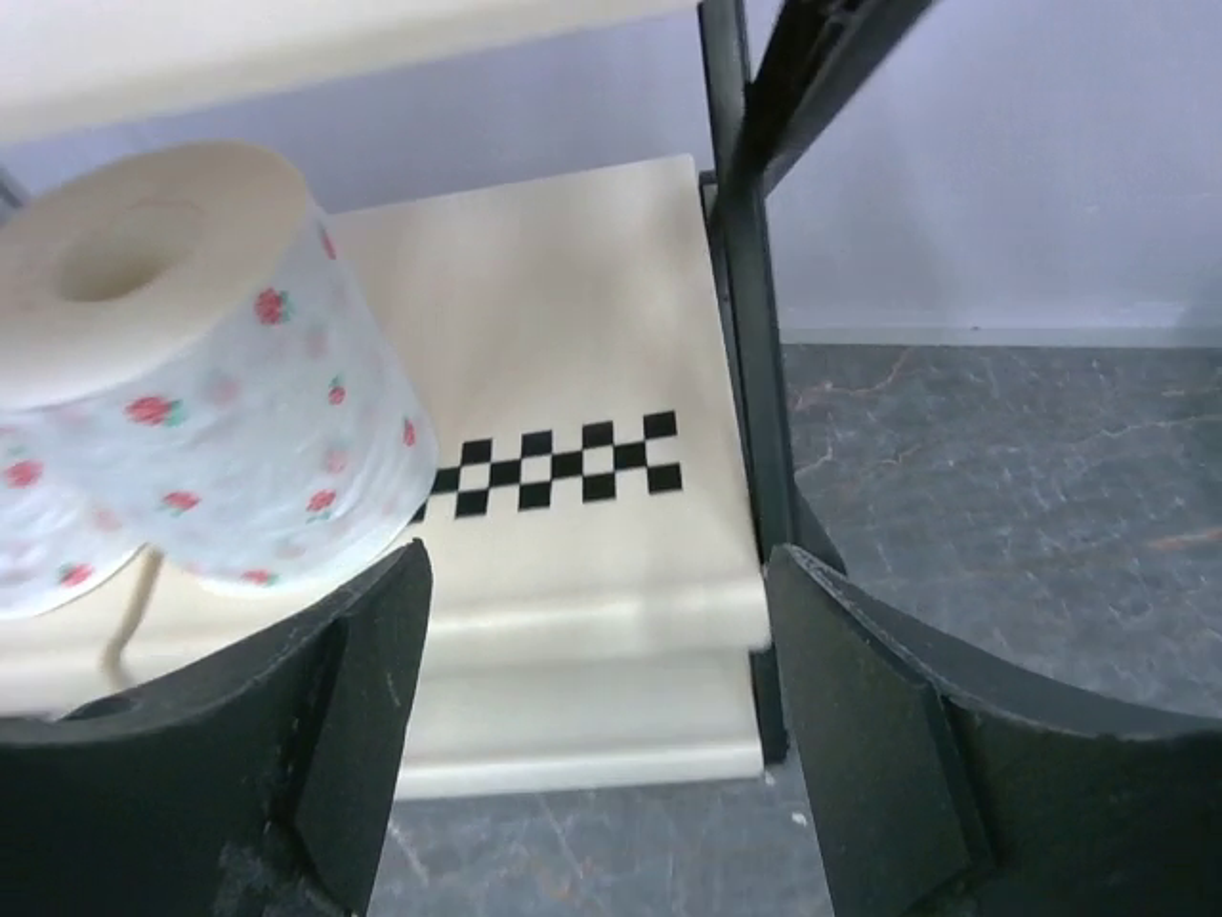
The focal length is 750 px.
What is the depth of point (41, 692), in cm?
27.3
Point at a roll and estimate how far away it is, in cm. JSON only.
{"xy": [201, 371], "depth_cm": 18.7}
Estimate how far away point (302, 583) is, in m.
0.268
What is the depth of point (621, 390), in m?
0.301
